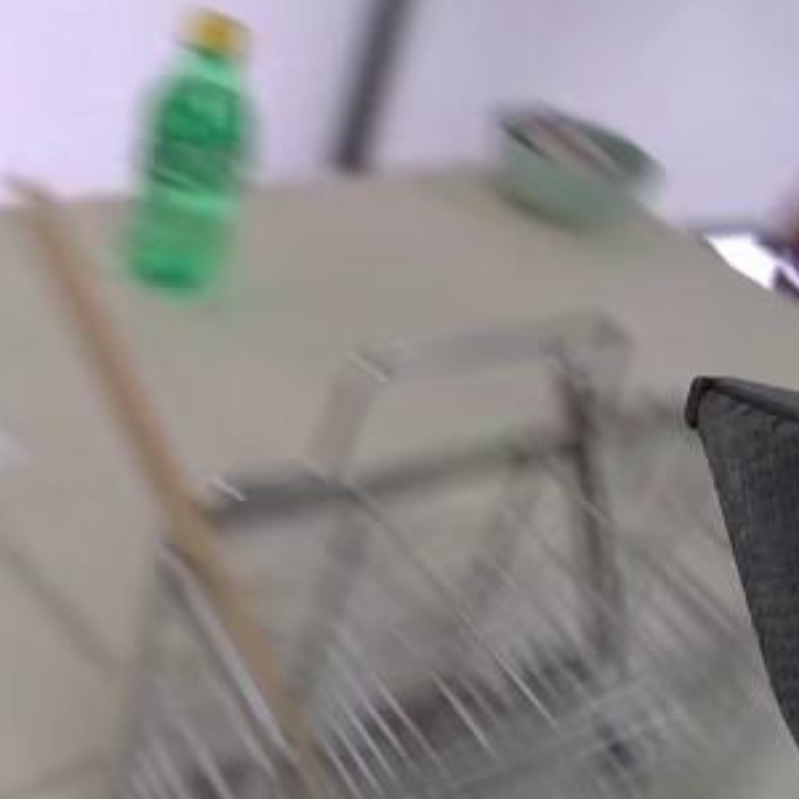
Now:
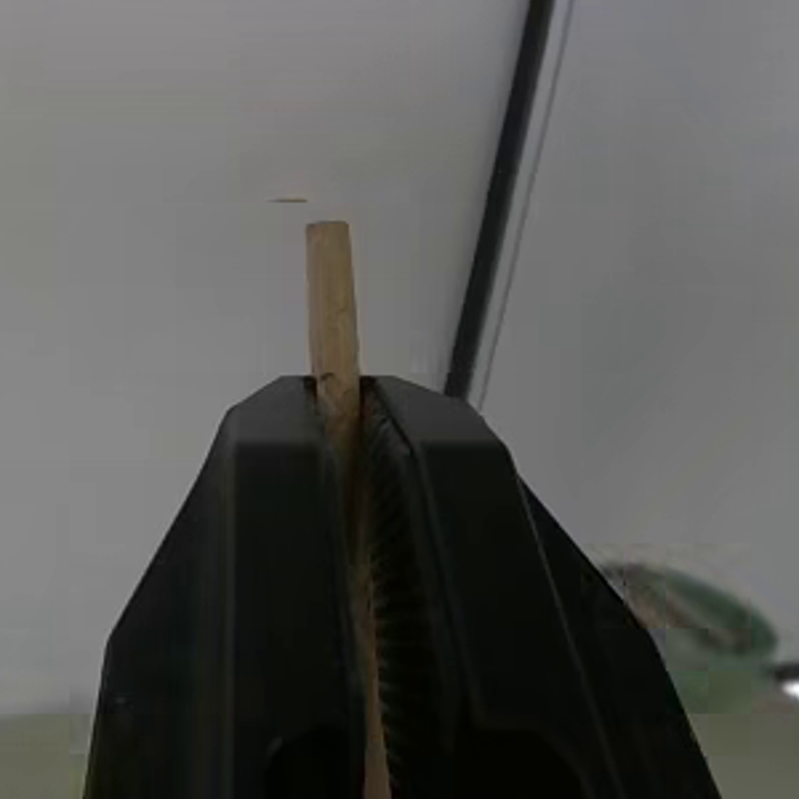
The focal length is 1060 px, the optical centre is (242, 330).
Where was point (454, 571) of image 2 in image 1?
on the gripper
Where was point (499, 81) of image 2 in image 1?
out of view
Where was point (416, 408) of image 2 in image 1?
on the gripper
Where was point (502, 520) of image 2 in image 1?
on the gripper
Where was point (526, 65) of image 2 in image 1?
out of view
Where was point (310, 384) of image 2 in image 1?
on the gripper
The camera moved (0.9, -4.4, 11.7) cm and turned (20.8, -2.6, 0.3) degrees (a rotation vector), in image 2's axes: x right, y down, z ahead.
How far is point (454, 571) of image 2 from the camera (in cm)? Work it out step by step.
In image 1: it moves with the camera, so can't triangulate
Depth: about 6.6 cm
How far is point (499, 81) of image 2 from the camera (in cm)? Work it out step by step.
In image 1: out of view, so can't triangulate
Depth: about 71.4 cm
